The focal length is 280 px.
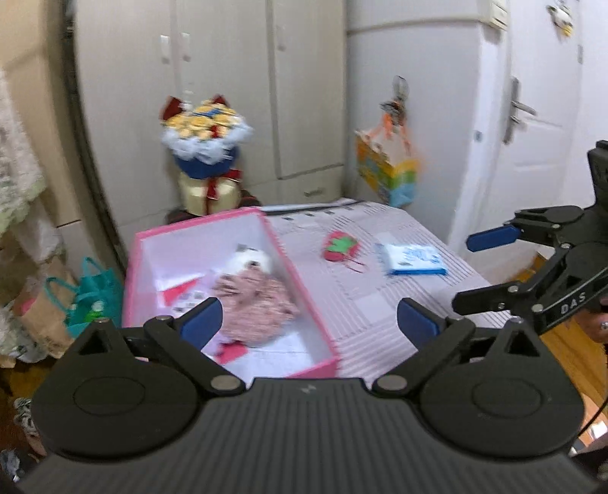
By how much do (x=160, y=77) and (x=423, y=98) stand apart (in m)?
0.891

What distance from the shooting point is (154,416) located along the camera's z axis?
44 millimetres

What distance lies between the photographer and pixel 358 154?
3.526 feet

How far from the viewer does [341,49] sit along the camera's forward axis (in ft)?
3.397

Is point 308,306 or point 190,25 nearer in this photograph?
point 308,306

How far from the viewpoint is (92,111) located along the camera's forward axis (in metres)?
0.688

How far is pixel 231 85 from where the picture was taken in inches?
35.95

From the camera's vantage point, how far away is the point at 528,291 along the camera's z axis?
13.5 cm

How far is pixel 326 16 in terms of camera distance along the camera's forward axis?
921 millimetres

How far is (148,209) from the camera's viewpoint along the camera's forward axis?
0.974 meters

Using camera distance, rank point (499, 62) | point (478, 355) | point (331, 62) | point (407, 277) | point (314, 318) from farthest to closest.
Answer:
point (331, 62) > point (499, 62) > point (407, 277) > point (314, 318) > point (478, 355)

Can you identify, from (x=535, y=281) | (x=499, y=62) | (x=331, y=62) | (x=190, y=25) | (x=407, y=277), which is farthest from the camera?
(x=331, y=62)

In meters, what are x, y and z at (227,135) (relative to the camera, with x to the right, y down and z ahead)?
(-0.226, -0.282, 0.751)

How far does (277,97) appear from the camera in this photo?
102.6 cm

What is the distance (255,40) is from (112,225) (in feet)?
2.989

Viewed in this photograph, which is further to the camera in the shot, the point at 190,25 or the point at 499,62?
the point at 190,25

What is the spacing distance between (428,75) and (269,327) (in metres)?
0.881

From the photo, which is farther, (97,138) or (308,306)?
(97,138)

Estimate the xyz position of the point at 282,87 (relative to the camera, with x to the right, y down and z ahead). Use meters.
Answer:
(-0.094, -0.580, 1.016)

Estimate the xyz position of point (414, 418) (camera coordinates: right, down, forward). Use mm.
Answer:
(22, 38, 46)

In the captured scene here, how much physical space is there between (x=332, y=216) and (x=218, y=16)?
2.671 feet

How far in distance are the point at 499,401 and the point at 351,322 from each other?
14.89 inches

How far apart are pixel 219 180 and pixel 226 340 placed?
649mm
